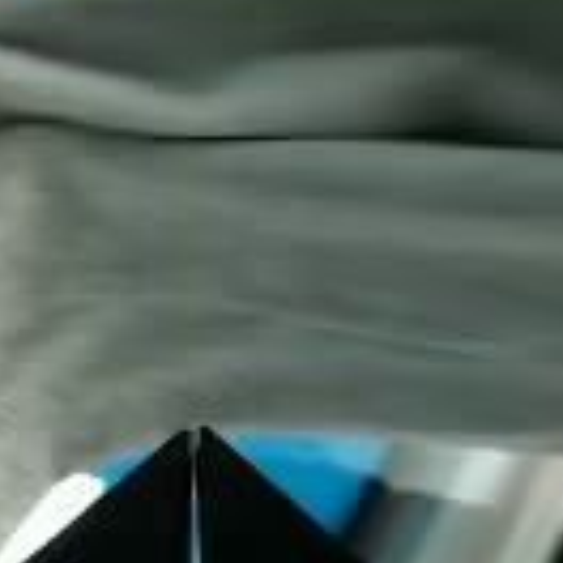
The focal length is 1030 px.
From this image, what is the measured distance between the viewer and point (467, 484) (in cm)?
52.9

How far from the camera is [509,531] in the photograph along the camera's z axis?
0.581 meters

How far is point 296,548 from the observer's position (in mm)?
127

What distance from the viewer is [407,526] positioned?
0.488m

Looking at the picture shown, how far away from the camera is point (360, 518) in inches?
18.00

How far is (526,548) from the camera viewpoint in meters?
0.582

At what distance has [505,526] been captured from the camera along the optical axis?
57.7cm

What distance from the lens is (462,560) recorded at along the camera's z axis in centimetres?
53.6

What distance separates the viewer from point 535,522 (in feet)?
1.941
